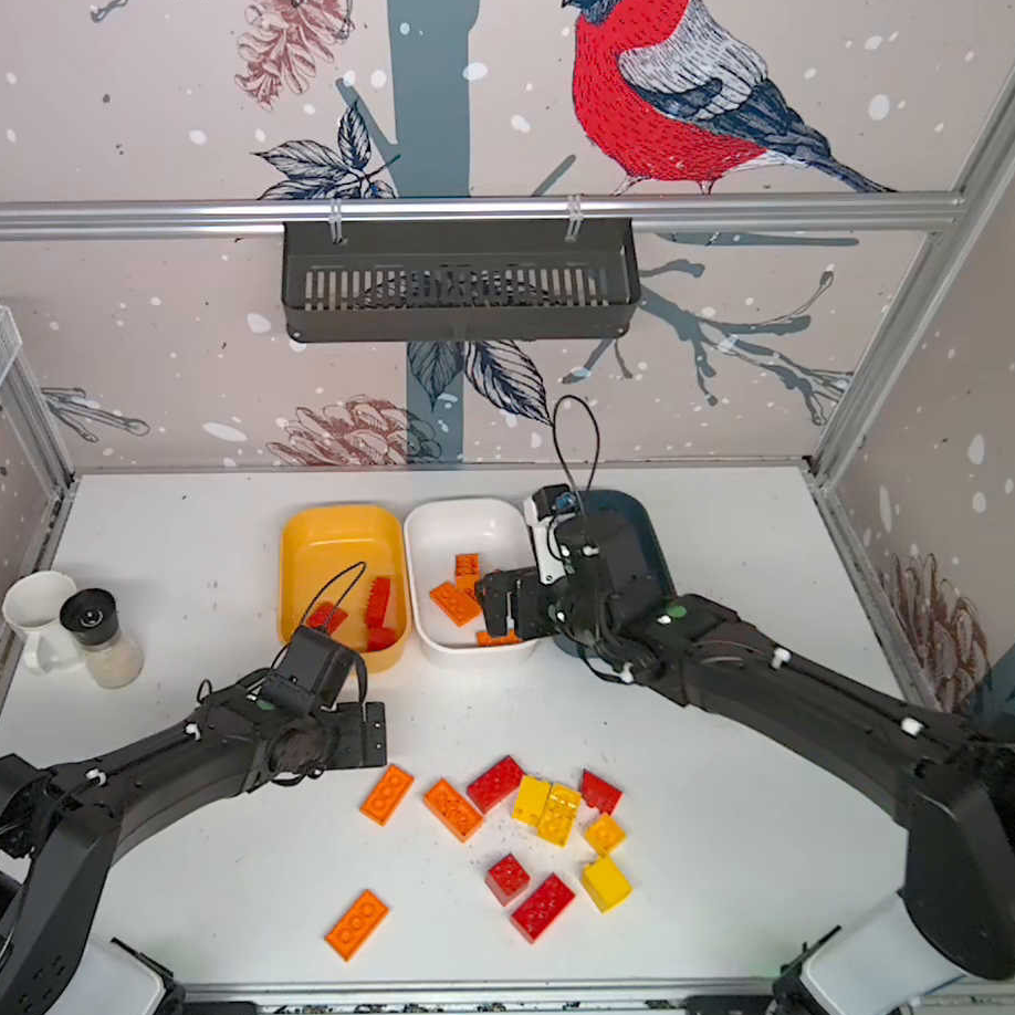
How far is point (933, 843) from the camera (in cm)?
44.7
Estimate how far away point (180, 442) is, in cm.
123.8
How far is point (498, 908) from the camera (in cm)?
83.1
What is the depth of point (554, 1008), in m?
0.780
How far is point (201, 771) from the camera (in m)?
0.567
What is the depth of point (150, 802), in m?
0.514
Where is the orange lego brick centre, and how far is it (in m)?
(443, 799), 0.898 m
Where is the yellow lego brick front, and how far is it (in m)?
(606, 885), 0.827 m
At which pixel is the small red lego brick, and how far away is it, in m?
(506, 879), 0.811 m
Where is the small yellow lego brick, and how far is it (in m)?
(606, 835), 0.868 m
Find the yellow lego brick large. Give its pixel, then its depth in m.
(553, 808), 0.885 m
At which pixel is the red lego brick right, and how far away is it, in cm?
(600, 795), 88.2 cm
